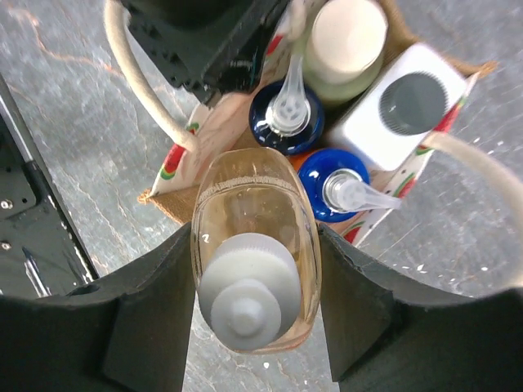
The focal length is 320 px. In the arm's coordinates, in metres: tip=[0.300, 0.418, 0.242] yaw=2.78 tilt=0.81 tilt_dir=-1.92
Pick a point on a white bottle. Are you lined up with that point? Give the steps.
White bottle: at (347, 32)
Going straight down, the gripper lands at: (257, 233)
Offset right in the picture ≈ 0.056 m
Offset up in the picture ≈ 0.116 m
Picture right, in the arm's axes = (cos(yaw), sin(yaw)) = (cos(2.78), sin(2.78)) = (-0.935, 0.354)
Picture up, in the arm's axes = (-sin(yaw), cos(yaw)) = (-0.354, -0.935)
Move = offset right × picture right + offset up × picture up = 0.056 × (-0.935, 0.354) + 0.116 × (-0.354, -0.935) = (-0.093, -0.089) m
Target = tip + move = (0.300, 0.418) + (-0.093, -0.089) = (0.207, 0.329) m
Distance to move = √((-0.093)² + (-0.089)²) = 0.129 m
Lined up (within 0.02 m)? 0.129 ≥ 0.02, so no
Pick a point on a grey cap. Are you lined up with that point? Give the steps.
Grey cap: at (413, 104)
Going straight down, the gripper lands at: (257, 233)
Offset right in the picture ≈ 0.090 m
Offset up in the picture ≈ 0.067 m
Picture right, in the arm's axes = (cos(yaw), sin(yaw)) = (cos(2.78), sin(2.78)) = (-0.935, 0.354)
Picture up, in the arm's axes = (-sin(yaw), cos(yaw)) = (-0.354, -0.935)
Move = offset right × picture right + offset up × picture up = 0.090 × (-0.935, 0.354) + 0.067 × (-0.354, -0.935) = (-0.108, -0.031) m
Target = tip + move = (0.300, 0.418) + (-0.108, -0.031) = (0.192, 0.387) m
Distance to move = √((-0.108)² + (-0.031)²) = 0.112 m
Lined up (within 0.02 m)? 0.112 ≥ 0.02, so no
